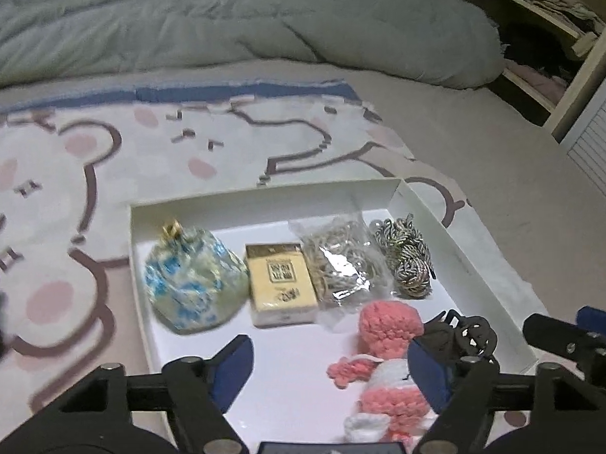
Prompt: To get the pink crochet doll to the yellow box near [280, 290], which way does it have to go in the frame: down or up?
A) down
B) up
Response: B

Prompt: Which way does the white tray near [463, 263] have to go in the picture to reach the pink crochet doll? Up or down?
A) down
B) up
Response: A

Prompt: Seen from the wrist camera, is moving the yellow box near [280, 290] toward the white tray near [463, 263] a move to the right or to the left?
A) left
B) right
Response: B

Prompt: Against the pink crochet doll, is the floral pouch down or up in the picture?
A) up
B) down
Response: A

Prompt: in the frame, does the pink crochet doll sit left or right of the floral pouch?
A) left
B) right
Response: B

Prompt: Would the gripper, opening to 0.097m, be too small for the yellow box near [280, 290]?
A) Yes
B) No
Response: B

